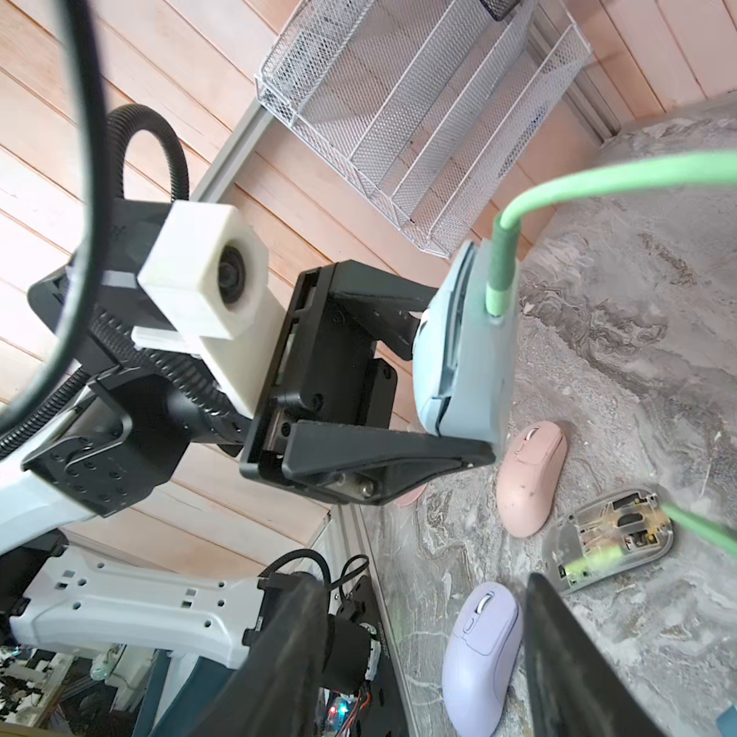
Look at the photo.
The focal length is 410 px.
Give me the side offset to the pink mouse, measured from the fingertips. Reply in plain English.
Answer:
101 mm right, roughly.
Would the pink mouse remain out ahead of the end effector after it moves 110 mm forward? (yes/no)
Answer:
yes
